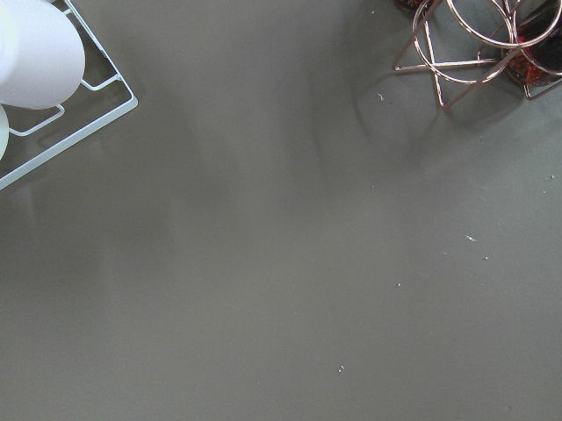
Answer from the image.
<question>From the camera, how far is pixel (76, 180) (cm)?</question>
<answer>36.3</answer>
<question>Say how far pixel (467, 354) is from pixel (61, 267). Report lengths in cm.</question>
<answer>36.5</answer>
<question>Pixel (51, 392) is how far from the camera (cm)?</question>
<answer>33.9</answer>
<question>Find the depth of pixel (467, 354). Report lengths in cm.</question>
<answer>36.4</answer>
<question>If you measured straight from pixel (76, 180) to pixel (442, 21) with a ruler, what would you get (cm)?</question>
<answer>38.0</answer>
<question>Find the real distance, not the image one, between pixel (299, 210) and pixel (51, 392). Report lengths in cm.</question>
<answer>26.0</answer>
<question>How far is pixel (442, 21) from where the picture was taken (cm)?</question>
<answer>40.5</answer>
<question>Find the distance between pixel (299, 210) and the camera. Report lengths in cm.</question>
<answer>37.2</answer>
